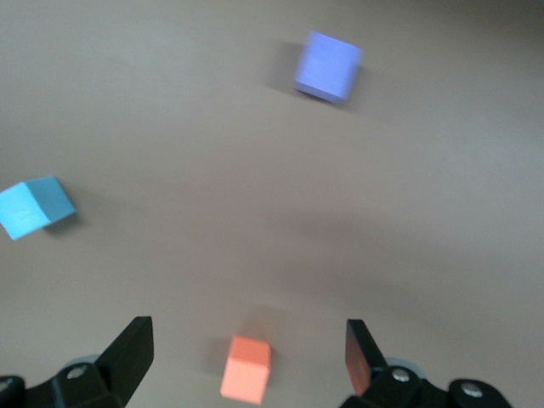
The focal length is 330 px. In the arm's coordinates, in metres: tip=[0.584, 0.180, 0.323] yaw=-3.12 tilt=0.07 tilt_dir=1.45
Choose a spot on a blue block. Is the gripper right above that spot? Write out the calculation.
Blue block: pixel (34, 207)
Going straight down, the gripper lands at: (266, 204)
Gap right in the image: about -0.304 m
Gap up in the image: about 0.013 m
Image right, in the arm's axes = (cos(yaw), sin(yaw)) = (cos(-3.12), sin(-3.12)) = (-1.000, -0.022)
Image up, in the arm's axes = (-sin(yaw), cos(yaw)) = (0.022, -1.000)
Move = gap right * image right + gap up * image up = -0.304 * (-1.000, -0.022) + 0.013 * (0.022, -1.000) = (0.304, -0.006) m
New position = tip + move = (0.584, 0.180) + (0.304, -0.006) = (0.888, 0.174) m
Length of the move = sqrt(0.304^2 + (-0.006)^2) = 0.304 m
Lined up (within 0.02 m)? 0.304 >= 0.02, so no
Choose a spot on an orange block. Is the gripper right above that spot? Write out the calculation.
Orange block: pixel (246, 379)
Going straight down, the gripper lands at: (266, 204)
Gap right in the image: about -0.034 m
Gap up in the image: about -0.257 m
Image right, in the arm's axes = (cos(yaw), sin(yaw)) = (cos(-3.12), sin(-3.12)) = (-1.000, -0.022)
Image up, in the arm's axes = (-sin(yaw), cos(yaw)) = (0.022, -1.000)
Move = gap right * image right + gap up * image up = -0.034 * (-1.000, -0.022) + (-0.257) * (0.022, -1.000) = (0.028, 0.258) m
New position = tip + move = (0.584, 0.180) + (0.028, 0.258) = (0.612, 0.438) m
Length of the move = sqrt(0.028^2 + 0.258^2) = 0.260 m
Lined up (within 0.02 m)? 0.260 >= 0.02, so no
